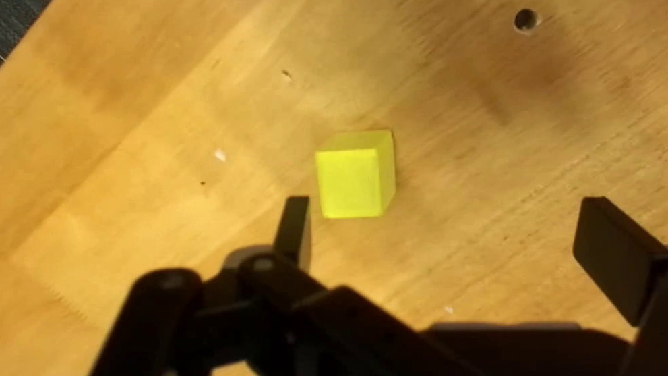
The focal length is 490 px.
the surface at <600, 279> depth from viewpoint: 0.143 meters
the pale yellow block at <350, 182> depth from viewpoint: 0.221 meters
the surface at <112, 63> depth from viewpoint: 0.248 meters
